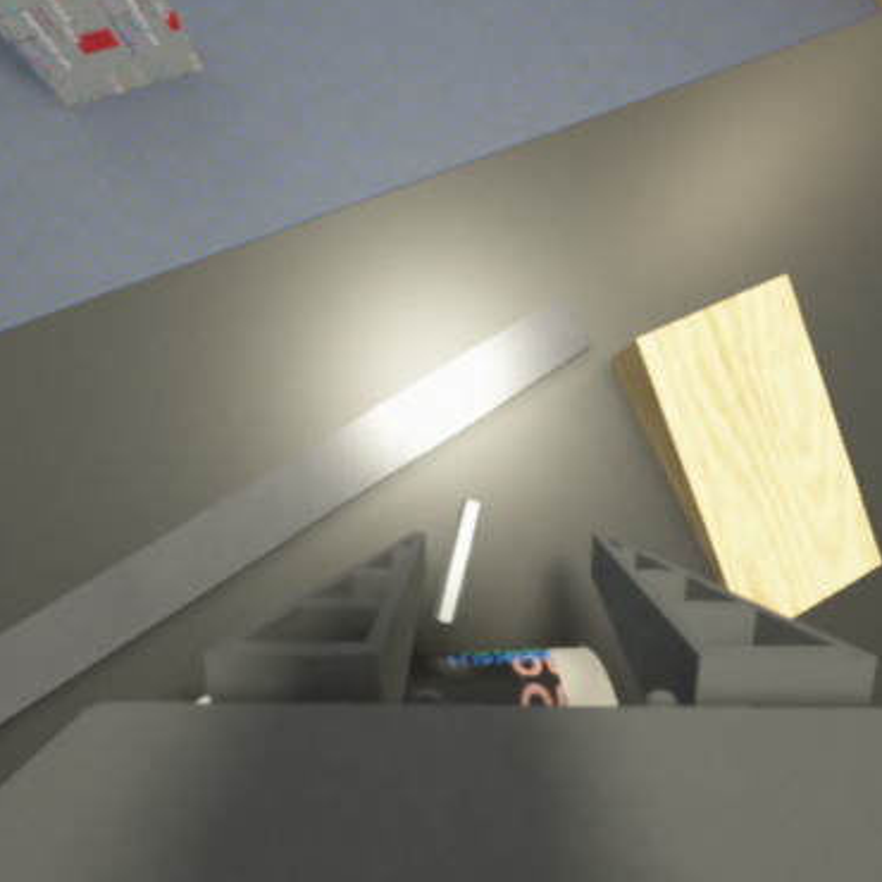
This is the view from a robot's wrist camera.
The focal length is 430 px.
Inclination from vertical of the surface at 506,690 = 35°
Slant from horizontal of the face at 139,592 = 0°
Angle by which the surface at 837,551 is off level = 11°
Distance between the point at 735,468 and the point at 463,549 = 11.4 centimetres
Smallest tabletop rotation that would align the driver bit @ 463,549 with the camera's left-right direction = 75°
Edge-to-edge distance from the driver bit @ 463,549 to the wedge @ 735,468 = 7.8 centimetres
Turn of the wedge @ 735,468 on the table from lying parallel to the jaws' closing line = 65°
